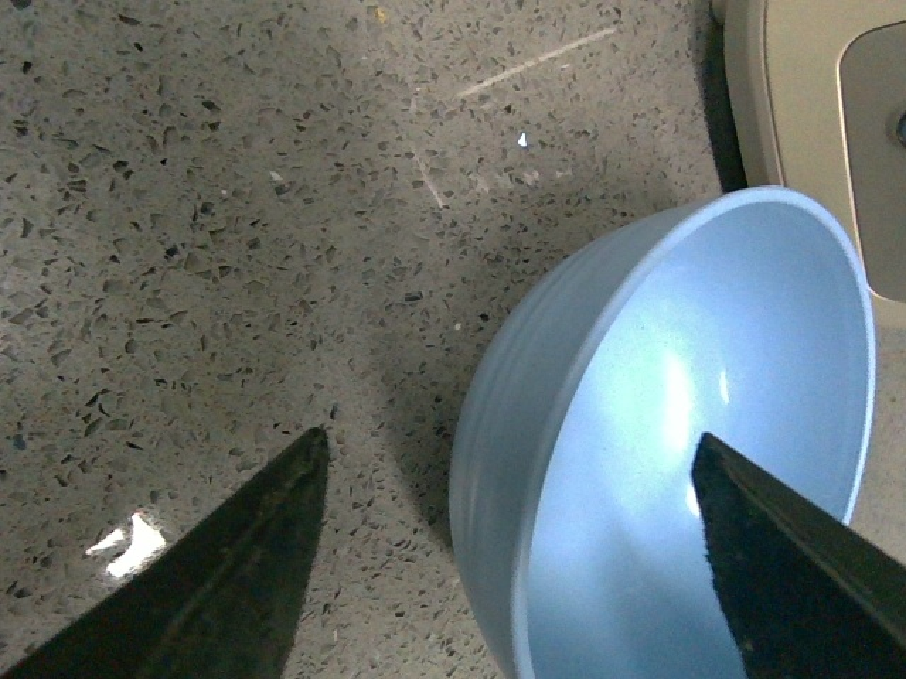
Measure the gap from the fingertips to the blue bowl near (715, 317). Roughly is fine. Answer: 4 inches
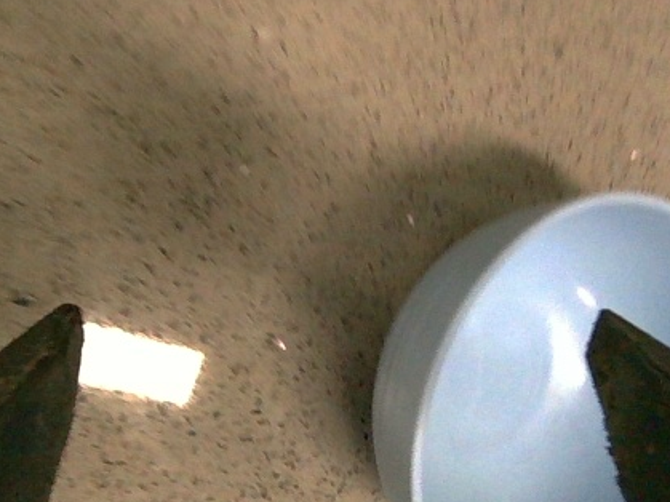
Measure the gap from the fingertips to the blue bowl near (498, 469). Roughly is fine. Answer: 6 inches
